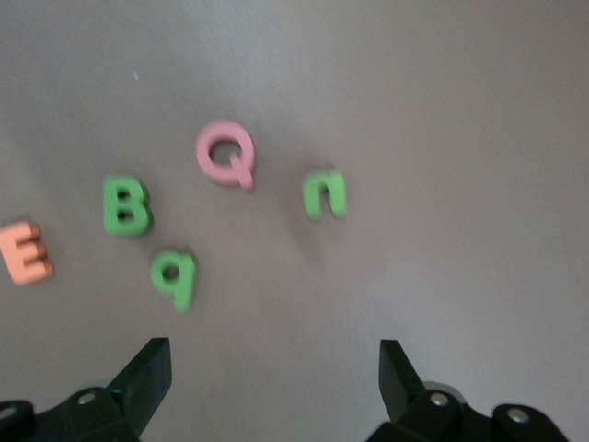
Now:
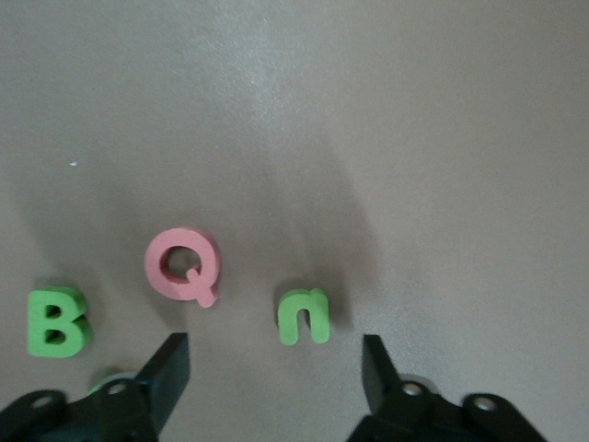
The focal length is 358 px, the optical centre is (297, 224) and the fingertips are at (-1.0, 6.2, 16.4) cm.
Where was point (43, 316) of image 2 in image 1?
[116, 197]
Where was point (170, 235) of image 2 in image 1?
[217, 126]
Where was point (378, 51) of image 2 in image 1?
out of view
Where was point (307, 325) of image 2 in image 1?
[326, 202]
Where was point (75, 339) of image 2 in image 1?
[141, 217]
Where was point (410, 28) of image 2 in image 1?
out of view
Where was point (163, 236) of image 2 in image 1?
[211, 127]
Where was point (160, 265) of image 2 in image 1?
[209, 151]
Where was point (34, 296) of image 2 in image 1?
[108, 180]
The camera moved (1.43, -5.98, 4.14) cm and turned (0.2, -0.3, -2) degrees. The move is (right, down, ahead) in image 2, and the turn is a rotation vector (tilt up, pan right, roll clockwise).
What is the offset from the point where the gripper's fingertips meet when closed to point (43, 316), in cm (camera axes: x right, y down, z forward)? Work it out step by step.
In image 1: (116, 197)
Lens distortion: small
Corrected for the turn = (116, 197) rotated by (-0.2, 0.3, 2) degrees = (119, 192)
Shift in y = 192 - 316 = -124 px
Pixels from centre = 192 - 224 = -32 px
Depth = (focal length * move down - pixels from centre * move ahead) / shift = (358 * (-5.98) - (-32) * 4.14) / (-124) = (-2140.84 - (-132.48)) / (-124) = -2008.36 / (-124) = 16.2 cm
Right of the camera = (x - centre x) * depth / focal length = (43 - 297) * 16.2 / 358 = -11.5 cm
Down from the camera = (y - centre y) * depth / focal length = (316 - 224) * 16.2 / 358 = 4.2 cm
From the fingertips = (right, down, depth) - fingertips = (-11.5, 4.2, 16.2) - (-1.0, 6.2, 16.4) = (-10.5, -2.0, -0.2) cm
If I closed now, would that point be between the fingertips? no
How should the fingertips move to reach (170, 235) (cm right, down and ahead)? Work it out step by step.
In image 1: (217, 126)
Lens distortion: small
Corrected for the turn = (217, 126) rotated by (-0.2, 0.3, 2) degrees = (222, 125)
Shift in y = 125 - 235 = -110 px
Pixels from centre = 125 - 224 = -99 px
Depth = (focal length * move down - pixels from centre * move ahead) / shift = (358 * (-5.98) - (-99) * 4.14) / (-110) = (-2140.84 - (-409.86)) / (-110) = -1730.98 / (-110) = 15.7 cm
Right of the camera = (x - centre x) * depth / focal length = (170 - 297) * 15.7 / 358 = -5.6 cm
Down from the camera = (y - centre y) * depth / focal length = (235 - 224) * 15.7 / 358 = 0.5 cm
From the fingertips = (right, down, depth) - fingertips = (-5.6, 0.5, 15.7) - (-1.0, 6.2, 16.4) = (-4.6, -5.7, -0.7) cm
If I closed now, would that point be between the fingertips? no
